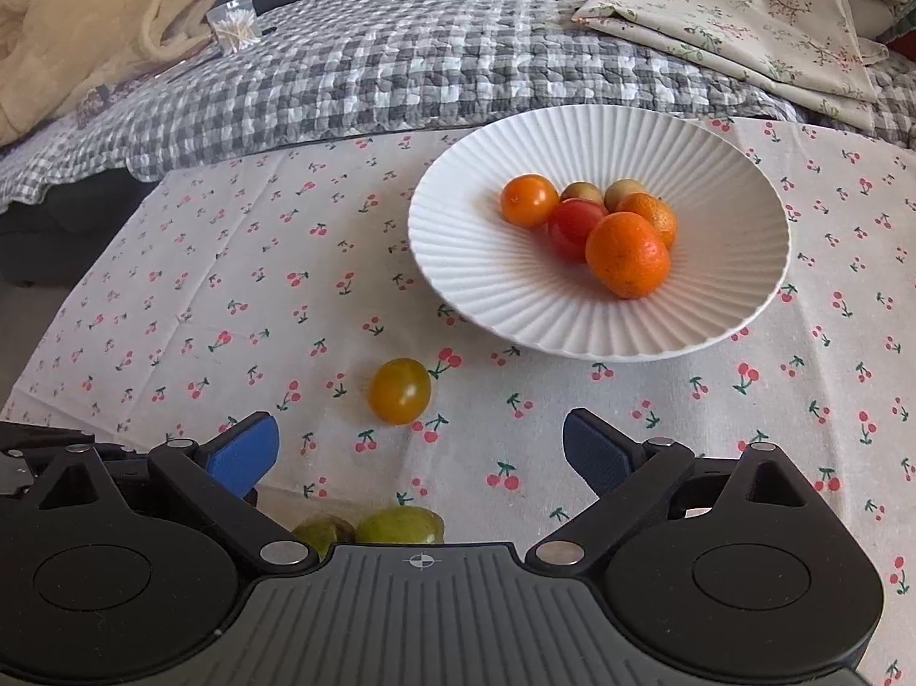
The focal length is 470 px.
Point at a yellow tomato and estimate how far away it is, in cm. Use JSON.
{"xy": [399, 392], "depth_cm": 21.1}
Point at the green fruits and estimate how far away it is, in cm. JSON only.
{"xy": [370, 528], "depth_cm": 16.9}
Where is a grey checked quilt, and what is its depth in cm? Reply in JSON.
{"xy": [422, 48], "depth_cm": 40.2}
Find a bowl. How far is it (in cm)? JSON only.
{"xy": [730, 168], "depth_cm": 23.7}
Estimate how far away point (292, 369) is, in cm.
26.1
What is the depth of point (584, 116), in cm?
30.3
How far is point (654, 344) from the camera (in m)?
0.18
